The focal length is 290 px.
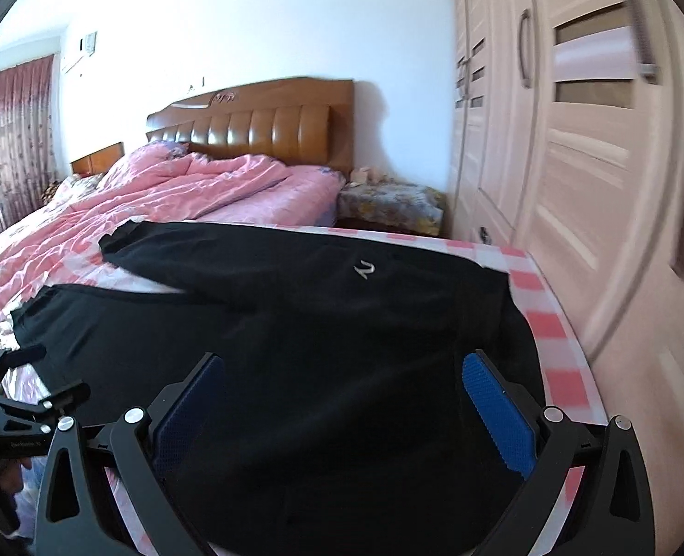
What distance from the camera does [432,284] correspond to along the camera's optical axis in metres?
0.36

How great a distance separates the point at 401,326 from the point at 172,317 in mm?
288

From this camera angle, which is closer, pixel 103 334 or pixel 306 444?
pixel 306 444

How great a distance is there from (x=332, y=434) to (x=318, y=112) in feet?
5.58

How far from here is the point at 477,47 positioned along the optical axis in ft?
2.45

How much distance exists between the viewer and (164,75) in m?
1.60

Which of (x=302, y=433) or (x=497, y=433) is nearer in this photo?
(x=497, y=433)

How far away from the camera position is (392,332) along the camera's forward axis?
28.5 cm

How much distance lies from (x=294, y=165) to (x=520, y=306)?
1.58 m

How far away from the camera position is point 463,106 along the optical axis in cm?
112.3

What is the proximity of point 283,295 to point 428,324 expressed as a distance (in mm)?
168

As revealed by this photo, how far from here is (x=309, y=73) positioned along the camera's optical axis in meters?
1.48

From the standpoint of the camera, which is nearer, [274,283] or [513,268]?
[274,283]

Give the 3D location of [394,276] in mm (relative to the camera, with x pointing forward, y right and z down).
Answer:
(389, 72, -2)

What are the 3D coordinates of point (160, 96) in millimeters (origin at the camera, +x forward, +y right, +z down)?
(1707, -1572, -1554)

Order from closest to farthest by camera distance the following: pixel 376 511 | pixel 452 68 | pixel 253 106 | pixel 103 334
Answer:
1. pixel 376 511
2. pixel 103 334
3. pixel 452 68
4. pixel 253 106

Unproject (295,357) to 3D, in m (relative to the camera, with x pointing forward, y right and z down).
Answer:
(0.267, -0.045, 0.077)

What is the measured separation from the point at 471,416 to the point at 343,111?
1.72 m

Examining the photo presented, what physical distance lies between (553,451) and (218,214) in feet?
3.57

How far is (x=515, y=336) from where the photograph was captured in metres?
0.26

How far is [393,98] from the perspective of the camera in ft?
4.80

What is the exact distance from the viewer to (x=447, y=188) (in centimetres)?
163.2

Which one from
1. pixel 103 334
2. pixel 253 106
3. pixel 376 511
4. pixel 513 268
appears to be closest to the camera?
pixel 376 511
